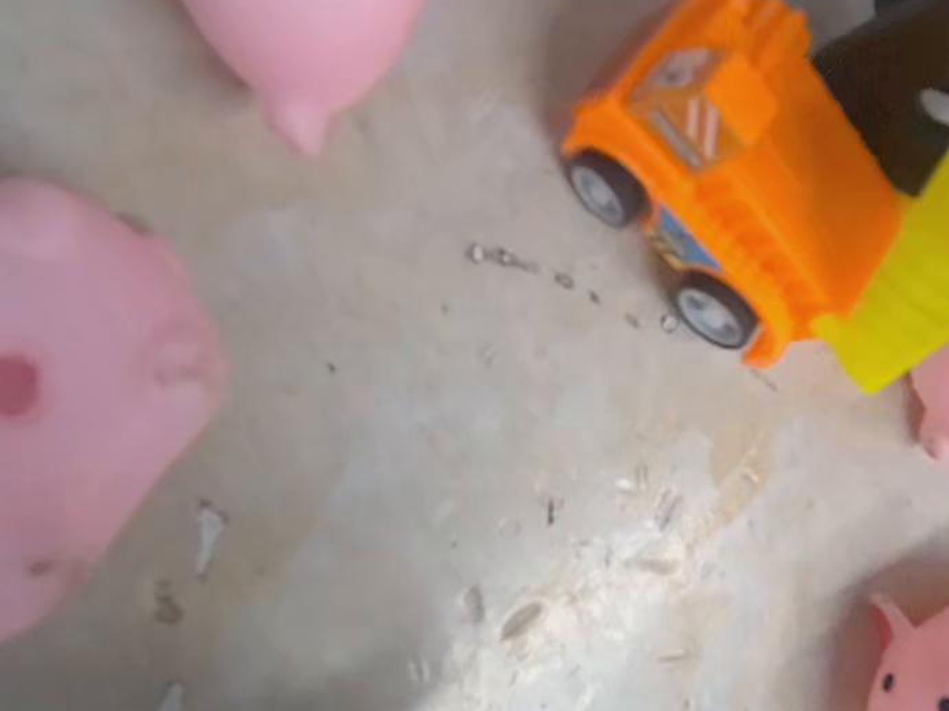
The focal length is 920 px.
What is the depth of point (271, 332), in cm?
10.8
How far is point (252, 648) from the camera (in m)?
0.111
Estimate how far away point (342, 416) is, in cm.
11.3
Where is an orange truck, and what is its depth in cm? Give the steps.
Pixel: (718, 154)
Endpoints: (639, 47), (856, 302)
Apparent span = sqrt((856 - 639)^2 + (302 - 47)^2) = 335 px
Actual span: about 4.0 cm
Depth = focal length * actual span / apparent span = 920 * 4.0 / 335 = 11.0 cm
